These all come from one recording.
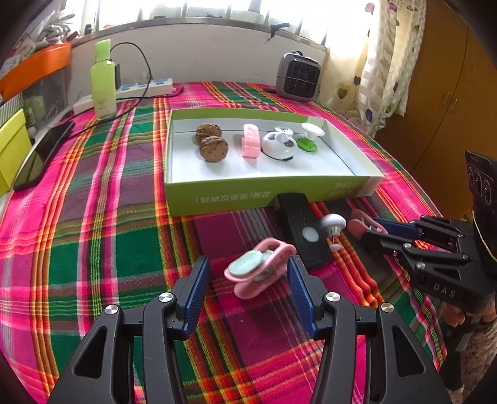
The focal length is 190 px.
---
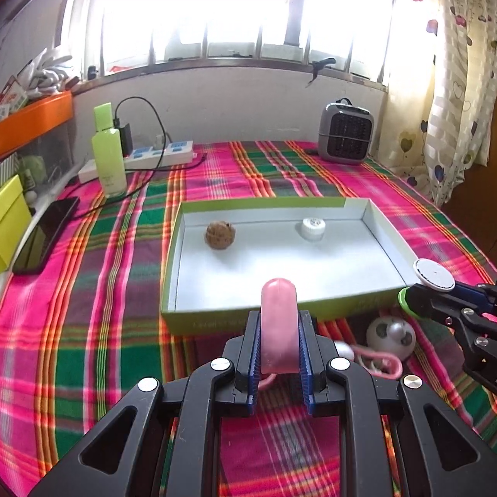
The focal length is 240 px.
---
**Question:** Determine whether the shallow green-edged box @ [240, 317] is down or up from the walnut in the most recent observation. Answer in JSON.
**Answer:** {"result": "down"}

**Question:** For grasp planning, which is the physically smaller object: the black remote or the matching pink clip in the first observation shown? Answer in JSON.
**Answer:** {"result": "matching pink clip"}

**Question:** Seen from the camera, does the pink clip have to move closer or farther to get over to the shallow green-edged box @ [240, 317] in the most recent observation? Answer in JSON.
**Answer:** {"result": "farther"}

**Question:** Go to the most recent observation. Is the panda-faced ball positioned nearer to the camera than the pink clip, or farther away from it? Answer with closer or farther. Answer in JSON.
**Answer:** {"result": "farther"}

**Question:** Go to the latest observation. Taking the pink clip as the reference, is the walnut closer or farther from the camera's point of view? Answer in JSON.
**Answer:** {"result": "farther"}

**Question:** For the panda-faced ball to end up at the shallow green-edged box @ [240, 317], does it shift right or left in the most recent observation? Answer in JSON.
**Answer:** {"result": "left"}

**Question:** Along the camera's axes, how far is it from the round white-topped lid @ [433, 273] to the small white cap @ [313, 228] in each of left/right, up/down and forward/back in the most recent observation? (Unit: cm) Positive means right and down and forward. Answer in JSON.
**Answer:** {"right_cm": -6.4, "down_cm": -4.3, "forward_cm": 12.7}

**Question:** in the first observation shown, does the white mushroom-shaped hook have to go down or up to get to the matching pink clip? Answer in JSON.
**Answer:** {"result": "up"}

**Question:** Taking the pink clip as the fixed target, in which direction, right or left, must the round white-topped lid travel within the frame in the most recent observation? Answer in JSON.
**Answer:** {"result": "left"}

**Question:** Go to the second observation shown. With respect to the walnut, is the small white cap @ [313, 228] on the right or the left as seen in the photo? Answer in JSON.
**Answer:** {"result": "right"}

